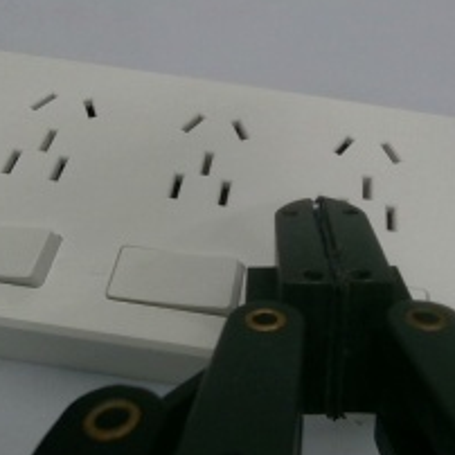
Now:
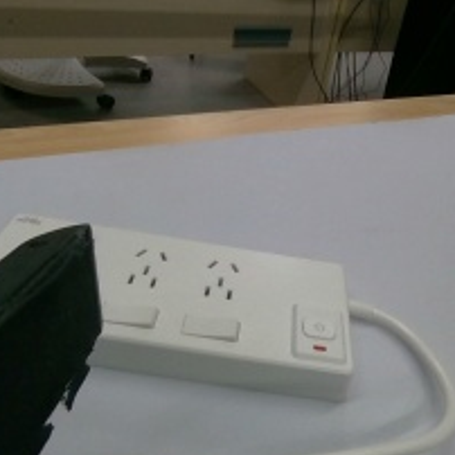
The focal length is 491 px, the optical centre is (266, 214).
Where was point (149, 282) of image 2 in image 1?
[217, 192]
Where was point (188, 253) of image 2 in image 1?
[290, 121]
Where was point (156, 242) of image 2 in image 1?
[223, 98]
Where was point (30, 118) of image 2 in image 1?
out of view
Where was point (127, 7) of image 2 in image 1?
out of view
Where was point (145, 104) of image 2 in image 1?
out of view
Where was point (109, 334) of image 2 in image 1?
[134, 333]
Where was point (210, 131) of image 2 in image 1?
out of view
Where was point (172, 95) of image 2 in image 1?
out of view
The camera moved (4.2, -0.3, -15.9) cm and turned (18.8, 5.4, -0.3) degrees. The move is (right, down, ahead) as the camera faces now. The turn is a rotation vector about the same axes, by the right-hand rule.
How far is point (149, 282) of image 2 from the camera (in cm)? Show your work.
In image 1: (217, 192)
Lens distortion: small
Corrected for the turn = (217, 192) rotated by (-18.8, -5.4, 0.3) degrees = (166, 358)
Parallax in y = 358 - 282 = 76 px
Pixels from centre = 358 - 214 = 144 px
Depth = (focal length · move down - pixels from centre · move ahead) / parallax = (491 · (-0.3) - 144 · (-15.9)) / 76 = (-147.3 - (-2289.6)) / 76 = 2142.3 / 76 = 28.2 cm
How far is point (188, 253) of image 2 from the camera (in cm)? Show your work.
In image 1: (290, 121)
Lens distortion: small
Corrected for the turn = (290, 121) rotated by (-18.8, -5.4, 0.3) degrees = (243, 284)
Parallax in x = 243 - 188 = 55 px
Pixels from centre = 243 - 266 = -23 px
Depth = (focal length · move right - pixels from centre · move ahead) / parallax = (491 · 4.2 - (-23) · (-15.9)) / 55 = (2062.2 - 365.7) / 55 = 1696.5 / 55 = 30.8 cm
